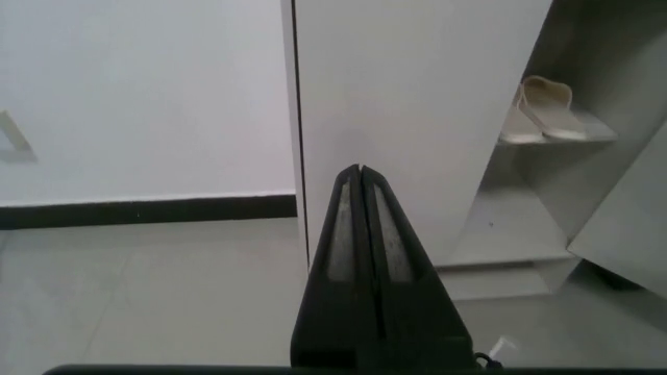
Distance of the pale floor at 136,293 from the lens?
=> Maybe 705 mm.
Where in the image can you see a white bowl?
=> The camera can't see the white bowl from here.
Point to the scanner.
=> I don't see the scanner anywhere in the frame.
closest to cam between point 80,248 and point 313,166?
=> Closer: point 313,166
